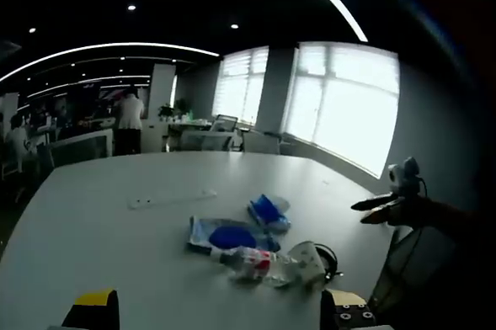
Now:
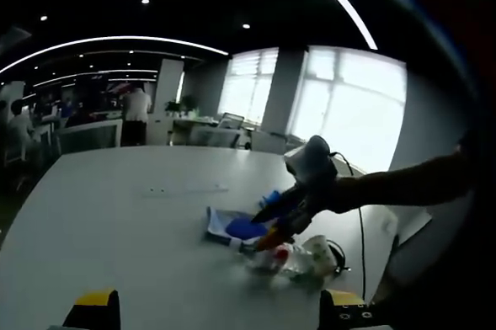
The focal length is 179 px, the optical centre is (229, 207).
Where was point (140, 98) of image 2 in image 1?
[133, 104]
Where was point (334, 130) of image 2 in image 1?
[329, 126]
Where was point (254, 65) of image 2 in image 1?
[246, 65]
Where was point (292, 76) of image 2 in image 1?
[284, 73]
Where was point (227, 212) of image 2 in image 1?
[212, 220]
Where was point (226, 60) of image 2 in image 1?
[217, 61]
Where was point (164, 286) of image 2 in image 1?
[148, 297]
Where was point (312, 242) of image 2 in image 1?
[298, 248]
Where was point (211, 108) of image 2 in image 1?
[205, 110]
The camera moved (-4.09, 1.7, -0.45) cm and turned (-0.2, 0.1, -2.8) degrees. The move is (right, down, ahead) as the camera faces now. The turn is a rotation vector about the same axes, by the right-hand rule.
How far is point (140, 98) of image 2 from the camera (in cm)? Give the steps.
Same point in image 1: (133, 104)
Lens distortion: too large to triangulate
Depth by eye ≈ 208.2 cm
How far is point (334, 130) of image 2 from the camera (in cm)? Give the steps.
Same point in image 1: (329, 126)
Lens distortion: too large to triangulate
Depth by eye ≈ 197.9 cm
